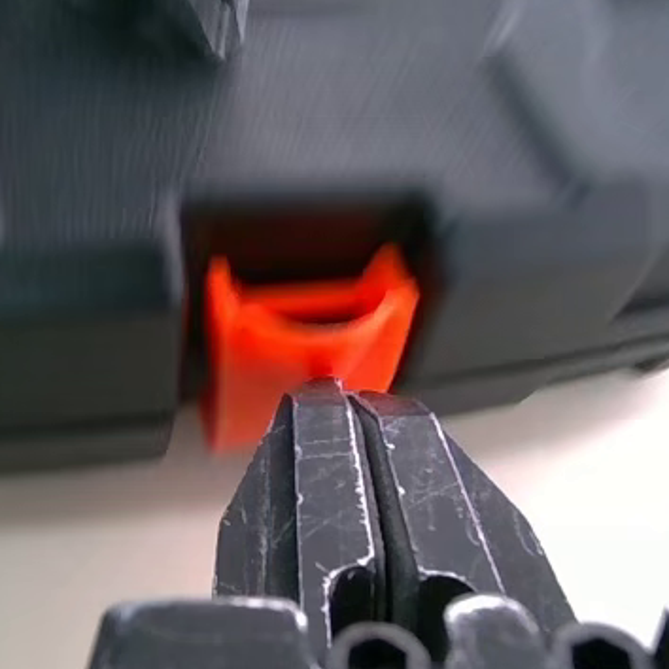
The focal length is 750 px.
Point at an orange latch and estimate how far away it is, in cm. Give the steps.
Position in the image: (278, 337)
Endpoints: (211, 355), (407, 340)
Size in the image = sqrt((407 - 211)^2 + (355 - 340)^2) = 197 px
Physical size ≈ 2.9 cm
Distance = focal length * physical size / size in the image = 750 * 2.9 / 197 = 11.0 cm
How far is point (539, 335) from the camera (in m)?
0.128
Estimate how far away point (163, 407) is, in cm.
11.9
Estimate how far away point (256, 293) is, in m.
0.109
